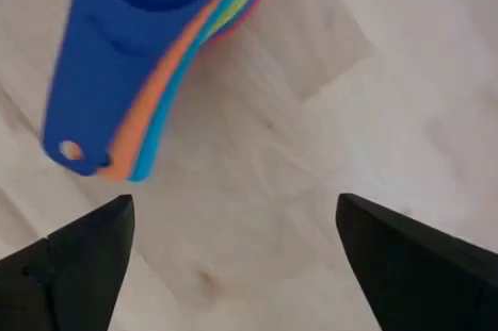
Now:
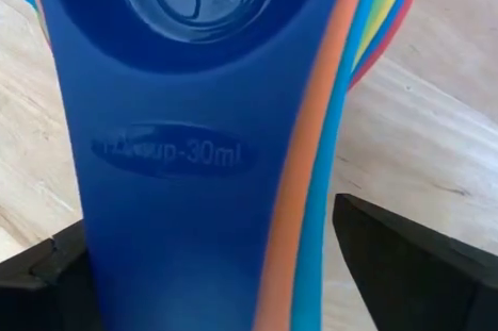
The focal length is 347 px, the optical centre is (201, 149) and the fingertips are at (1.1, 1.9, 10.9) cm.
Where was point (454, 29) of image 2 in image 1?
[295, 38]
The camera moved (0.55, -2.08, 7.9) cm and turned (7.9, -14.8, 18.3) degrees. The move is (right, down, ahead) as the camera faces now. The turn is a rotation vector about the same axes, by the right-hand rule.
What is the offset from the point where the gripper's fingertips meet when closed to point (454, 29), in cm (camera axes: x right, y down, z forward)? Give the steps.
In image 1: (295, 38)
Lens distortion: small
Without the rotation = (295, 38) rotated by (-7.9, 14.8, -18.3) degrees = (357, 41)
Shift in x = 357 − 454 = -97 px
Pixels from centre = 357 − 201 = 156 px
Depth = (focal length × move right − pixels from centre × move ahead) ÷ shift = (347 × 0.55 − 156 × 7.9) ÷ (-97) = (190.85 − 1232.4) ÷ (-97) = -1041.55 ÷ (-97) = 10.7 cm
Right of the camera = (x − centre x) × depth ÷ focal length = (454 − 201) × 10.7 ÷ 347 = 7.8 cm
Down from the camera = (y − centre y) × depth ÷ focal length = (29 − 149) × 10.7 ÷ 347 = -3.7 cm
Offset = (right, down, depth) − fingertips = (7.8, -3.7, 10.7) − (1.1, 1.9, 10.9) = (6.7, -5.6, -0.2) cm
Between the fingers? no
